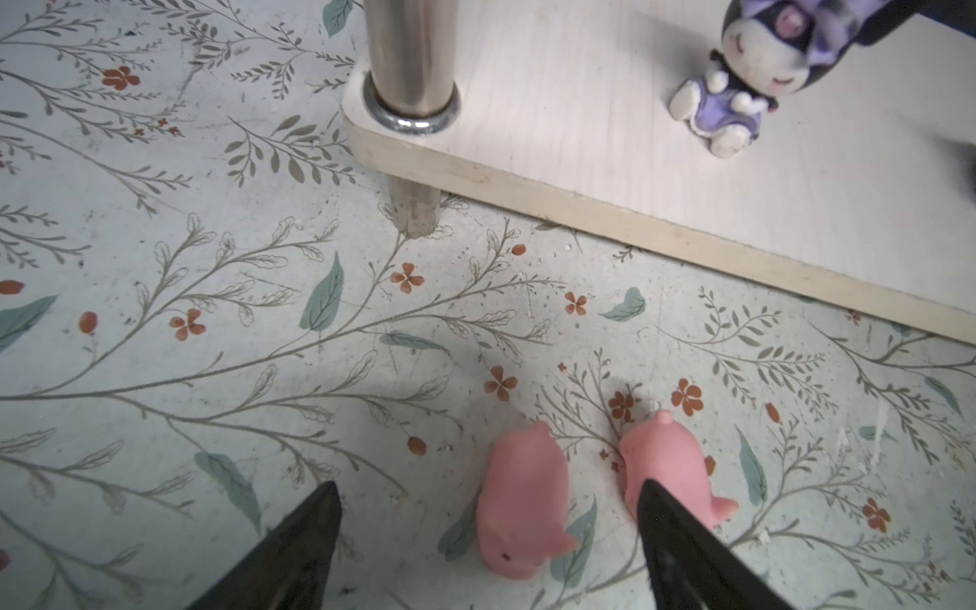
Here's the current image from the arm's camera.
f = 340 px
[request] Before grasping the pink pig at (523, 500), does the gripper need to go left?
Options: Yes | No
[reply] No
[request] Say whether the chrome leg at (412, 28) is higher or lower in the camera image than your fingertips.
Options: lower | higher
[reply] higher
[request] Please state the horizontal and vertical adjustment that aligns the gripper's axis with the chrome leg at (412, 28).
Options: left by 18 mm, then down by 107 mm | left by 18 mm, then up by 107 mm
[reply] left by 18 mm, then up by 107 mm
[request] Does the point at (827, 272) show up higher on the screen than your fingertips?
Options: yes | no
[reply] yes
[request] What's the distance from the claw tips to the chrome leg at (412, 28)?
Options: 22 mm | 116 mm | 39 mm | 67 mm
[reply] 116 mm
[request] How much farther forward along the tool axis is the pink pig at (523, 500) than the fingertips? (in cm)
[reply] 1.4 cm.
